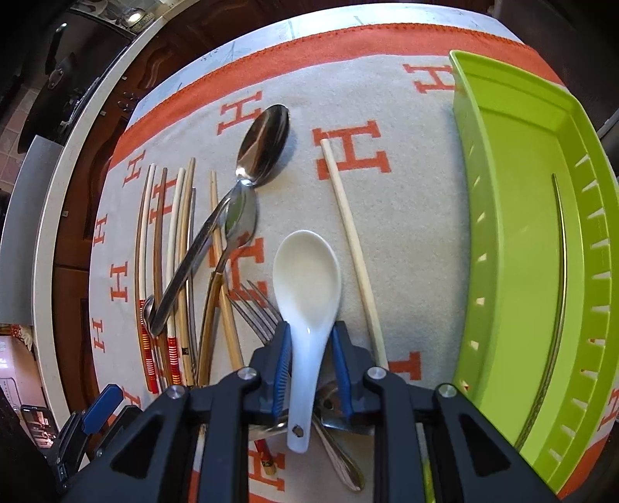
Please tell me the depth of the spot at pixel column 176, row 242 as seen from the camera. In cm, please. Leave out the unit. 17.5
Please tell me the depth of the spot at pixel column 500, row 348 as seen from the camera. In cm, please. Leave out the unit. 9.5
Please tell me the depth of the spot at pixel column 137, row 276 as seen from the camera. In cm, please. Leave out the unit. 18.6
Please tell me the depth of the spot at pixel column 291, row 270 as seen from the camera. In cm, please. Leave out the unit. 13.2
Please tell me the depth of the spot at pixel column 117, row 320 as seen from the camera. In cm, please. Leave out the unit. 19.7
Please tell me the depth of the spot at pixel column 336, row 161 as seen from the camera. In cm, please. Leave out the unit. 14.2
